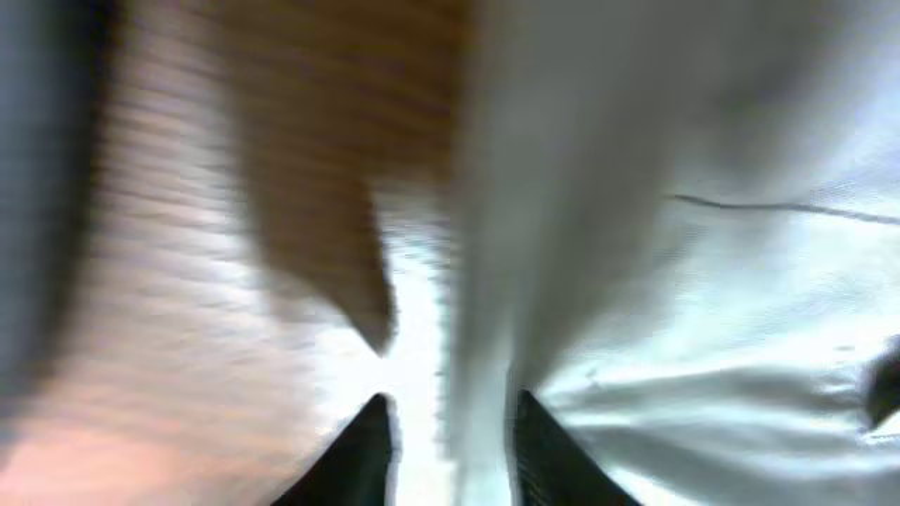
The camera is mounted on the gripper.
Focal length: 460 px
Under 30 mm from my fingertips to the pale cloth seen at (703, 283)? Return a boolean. False
